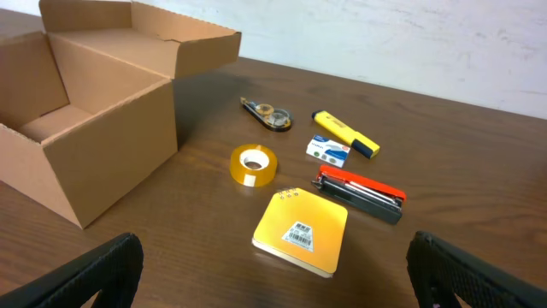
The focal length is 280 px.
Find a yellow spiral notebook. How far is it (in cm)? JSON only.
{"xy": [299, 232], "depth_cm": 26.6}
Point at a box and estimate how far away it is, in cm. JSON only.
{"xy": [327, 150], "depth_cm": 36.7}
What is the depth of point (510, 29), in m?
0.489
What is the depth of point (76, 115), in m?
0.374
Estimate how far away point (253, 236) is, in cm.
25.7
